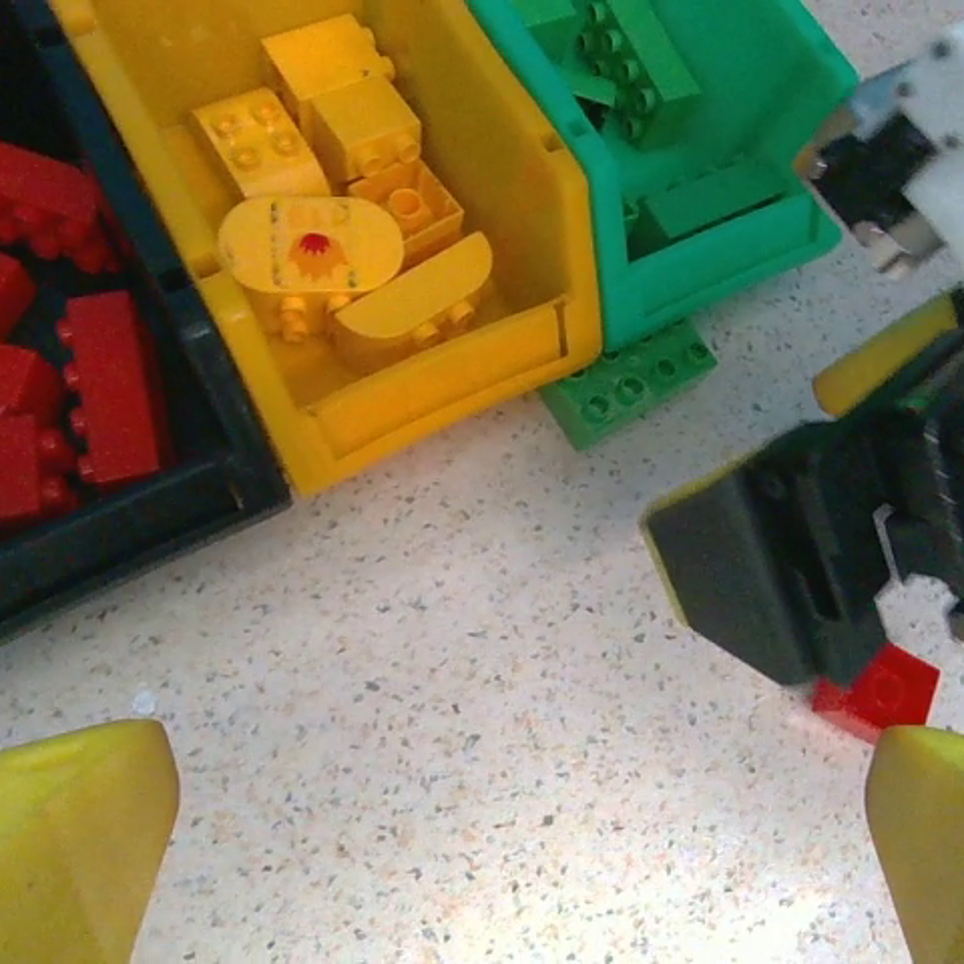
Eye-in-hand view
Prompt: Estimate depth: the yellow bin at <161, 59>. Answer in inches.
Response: 10.6

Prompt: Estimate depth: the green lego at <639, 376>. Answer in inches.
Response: 11.5

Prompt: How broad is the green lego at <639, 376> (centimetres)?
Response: 2.6

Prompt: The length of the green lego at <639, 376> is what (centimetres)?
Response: 6.3

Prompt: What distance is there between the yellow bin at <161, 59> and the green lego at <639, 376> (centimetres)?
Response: 20.3

